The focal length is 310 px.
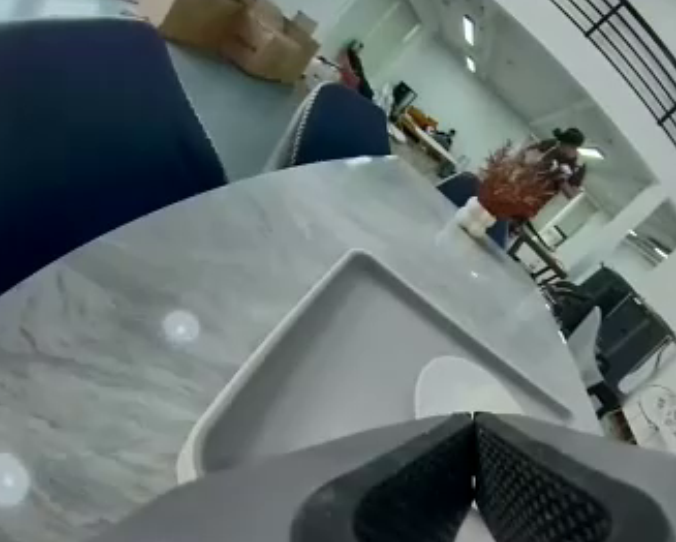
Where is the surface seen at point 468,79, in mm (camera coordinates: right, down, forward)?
(2280, -3829, 5199)

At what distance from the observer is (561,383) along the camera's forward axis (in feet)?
1.386

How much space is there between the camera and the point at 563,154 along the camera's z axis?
1.995 m

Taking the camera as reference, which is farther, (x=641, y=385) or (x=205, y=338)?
(x=641, y=385)

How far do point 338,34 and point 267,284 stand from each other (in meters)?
5.434

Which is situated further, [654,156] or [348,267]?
[654,156]

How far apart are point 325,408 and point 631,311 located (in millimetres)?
3397

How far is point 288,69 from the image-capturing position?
314.3 centimetres

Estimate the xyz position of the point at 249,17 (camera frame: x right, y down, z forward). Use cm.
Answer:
(-98.1, -220.6, 252.6)

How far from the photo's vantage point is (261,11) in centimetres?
265.1

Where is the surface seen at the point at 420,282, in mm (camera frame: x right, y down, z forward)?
(106, 16, 404)

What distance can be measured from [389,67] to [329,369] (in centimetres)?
703.6

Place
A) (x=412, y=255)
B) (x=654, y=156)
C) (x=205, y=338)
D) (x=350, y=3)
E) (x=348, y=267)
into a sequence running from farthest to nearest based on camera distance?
1. (x=350, y=3)
2. (x=654, y=156)
3. (x=412, y=255)
4. (x=348, y=267)
5. (x=205, y=338)

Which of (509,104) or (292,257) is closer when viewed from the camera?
(292,257)

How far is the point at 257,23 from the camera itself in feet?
8.388

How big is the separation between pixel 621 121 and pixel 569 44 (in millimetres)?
1121

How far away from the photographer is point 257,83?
2.966 meters

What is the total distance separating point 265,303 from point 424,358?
148 millimetres

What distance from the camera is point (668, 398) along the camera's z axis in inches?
64.64

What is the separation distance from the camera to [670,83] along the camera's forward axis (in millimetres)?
1898

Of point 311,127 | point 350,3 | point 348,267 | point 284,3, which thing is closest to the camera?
point 348,267

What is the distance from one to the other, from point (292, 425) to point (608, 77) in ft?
14.092

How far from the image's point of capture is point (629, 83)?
216.9cm
